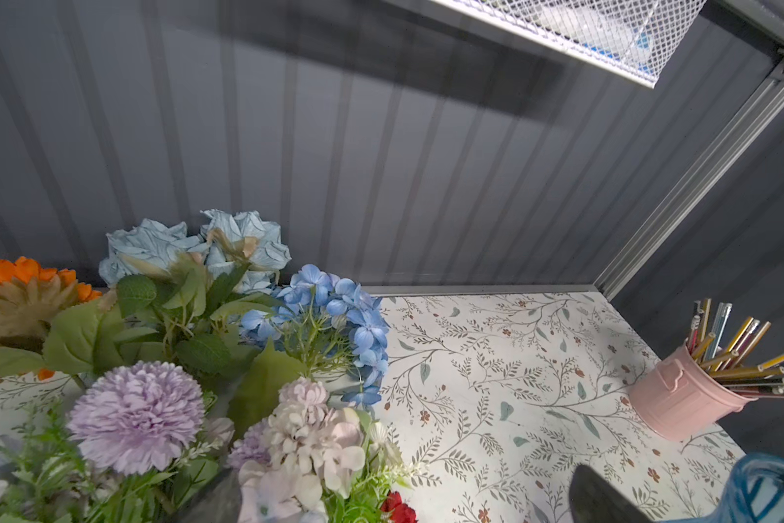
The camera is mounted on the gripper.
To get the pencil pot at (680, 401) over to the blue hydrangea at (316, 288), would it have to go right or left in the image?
left
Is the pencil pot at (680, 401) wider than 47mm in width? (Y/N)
Y
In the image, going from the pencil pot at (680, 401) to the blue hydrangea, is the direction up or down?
up
